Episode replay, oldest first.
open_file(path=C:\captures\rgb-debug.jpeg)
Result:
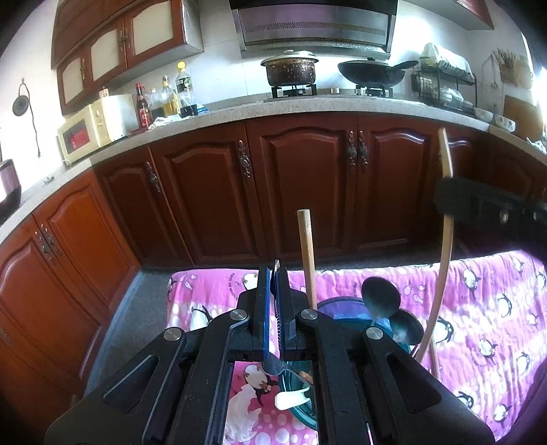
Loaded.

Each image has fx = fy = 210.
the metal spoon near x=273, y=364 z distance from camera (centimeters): 11.3
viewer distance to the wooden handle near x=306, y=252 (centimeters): 15.4
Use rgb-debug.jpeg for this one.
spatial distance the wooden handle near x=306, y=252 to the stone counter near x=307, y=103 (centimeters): 62.7
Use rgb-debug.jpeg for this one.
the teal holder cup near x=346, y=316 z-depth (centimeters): 16.6
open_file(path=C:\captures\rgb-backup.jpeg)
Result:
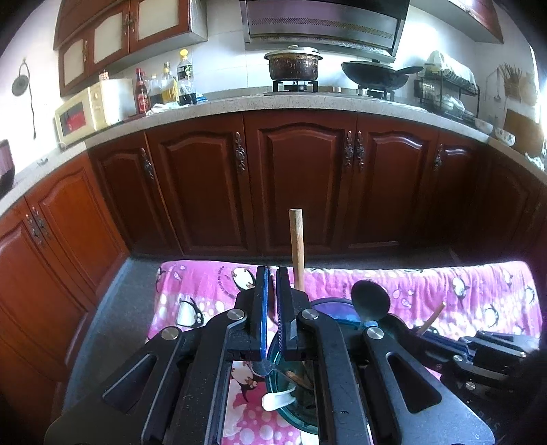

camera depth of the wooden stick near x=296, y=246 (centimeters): 15.5
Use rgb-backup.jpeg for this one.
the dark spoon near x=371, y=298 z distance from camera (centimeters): 14.6
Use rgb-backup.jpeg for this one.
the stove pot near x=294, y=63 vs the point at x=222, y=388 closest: point at x=222, y=388
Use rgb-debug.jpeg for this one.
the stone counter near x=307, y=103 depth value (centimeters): 60.9
